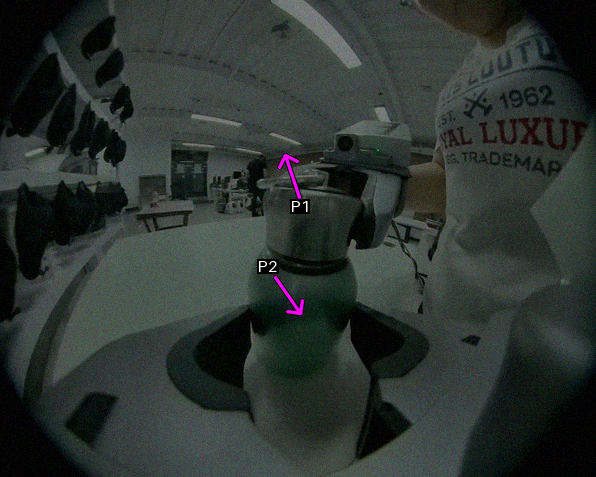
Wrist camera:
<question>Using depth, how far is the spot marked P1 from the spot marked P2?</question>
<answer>About 5730 millimeters.</answer>
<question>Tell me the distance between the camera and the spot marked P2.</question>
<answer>About 61 millimeters.</answer>
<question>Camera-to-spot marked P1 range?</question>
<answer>About 4846 millimeters.</answer>
